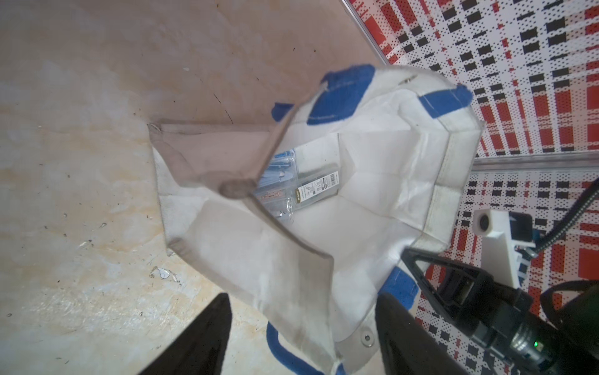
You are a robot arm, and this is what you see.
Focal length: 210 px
### Find the distance between point (92,12) and the camera.
A. 110 mm
B. 231 mm
C. 52 mm
B

### Is point (429,172) in excess of 500 mm from the lens?
A. Yes
B. No
B

### Is point (182,290) less than 100 mm from the camera?
A. Yes
B. No
B

### Estimate the real-world distance between point (92,12) and point (509,251).
A. 350 mm
B. 530 mm
B

### How far are point (392,301) and point (88,56) from each other?
A. 208 mm
B. 354 mm
C. 601 mm
D. 122 mm
B

### Does point (392,301) sit beyond the 30 mm mark from the camera?
A. No
B. Yes
B

### How far back from the lens is point (88,56)?
A. 120 mm
B. 230 mm
B

